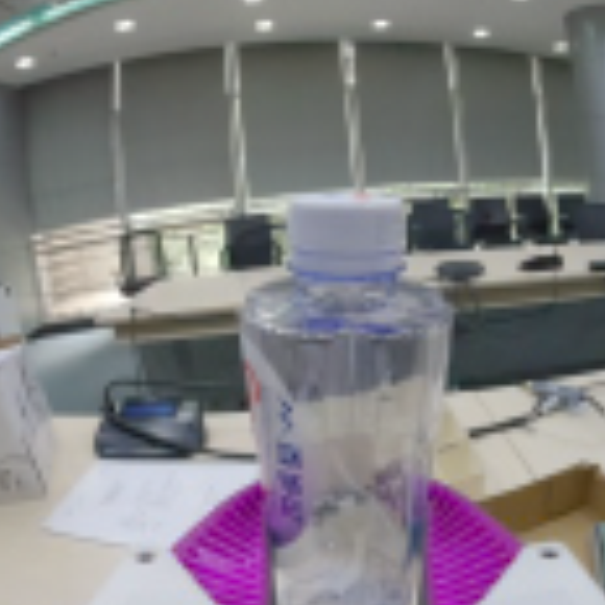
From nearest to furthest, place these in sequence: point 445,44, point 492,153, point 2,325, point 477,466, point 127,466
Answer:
point 477,466 < point 127,466 < point 2,325 < point 445,44 < point 492,153

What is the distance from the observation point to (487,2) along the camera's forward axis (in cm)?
349.2

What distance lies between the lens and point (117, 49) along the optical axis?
4.081m

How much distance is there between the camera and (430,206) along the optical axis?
16.483ft

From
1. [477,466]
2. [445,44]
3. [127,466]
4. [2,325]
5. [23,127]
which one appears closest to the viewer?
[477,466]

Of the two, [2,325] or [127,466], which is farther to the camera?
[2,325]

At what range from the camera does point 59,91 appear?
4567mm

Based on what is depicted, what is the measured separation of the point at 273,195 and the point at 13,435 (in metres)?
4.943

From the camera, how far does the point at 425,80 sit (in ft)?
16.941

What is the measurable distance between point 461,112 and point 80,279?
529.2cm

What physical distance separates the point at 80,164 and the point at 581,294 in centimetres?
526.1

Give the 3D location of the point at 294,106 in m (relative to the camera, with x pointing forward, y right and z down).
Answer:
(5.053, -0.131, -2.309)

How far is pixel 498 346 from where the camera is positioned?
193.1 cm

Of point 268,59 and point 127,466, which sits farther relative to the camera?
point 268,59

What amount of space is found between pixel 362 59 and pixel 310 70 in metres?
0.672

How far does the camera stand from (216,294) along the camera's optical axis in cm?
209.2

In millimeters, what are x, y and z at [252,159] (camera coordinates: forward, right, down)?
(5139, -602, -1671)

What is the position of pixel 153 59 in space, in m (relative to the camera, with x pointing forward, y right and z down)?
(4.666, -1.835, -2.863)

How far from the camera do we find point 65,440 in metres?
0.772

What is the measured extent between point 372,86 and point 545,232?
3.057 meters

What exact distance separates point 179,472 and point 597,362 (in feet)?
6.949

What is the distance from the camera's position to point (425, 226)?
16.539ft

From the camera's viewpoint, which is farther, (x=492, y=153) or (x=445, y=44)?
(x=492, y=153)
